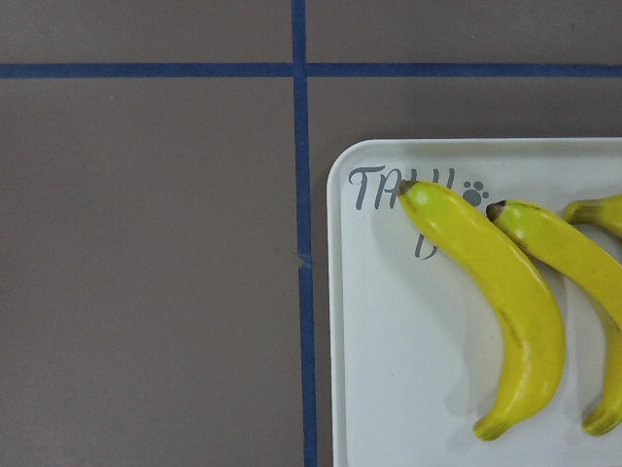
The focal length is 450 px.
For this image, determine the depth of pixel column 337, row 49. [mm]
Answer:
324 millimetres
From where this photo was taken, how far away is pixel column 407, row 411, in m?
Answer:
0.334 metres
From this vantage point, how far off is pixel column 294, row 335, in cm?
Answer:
32.8 centimetres
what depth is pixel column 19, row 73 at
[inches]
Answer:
12.1 inches
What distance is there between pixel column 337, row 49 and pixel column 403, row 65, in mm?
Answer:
49 millimetres
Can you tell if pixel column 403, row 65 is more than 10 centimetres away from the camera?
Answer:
yes
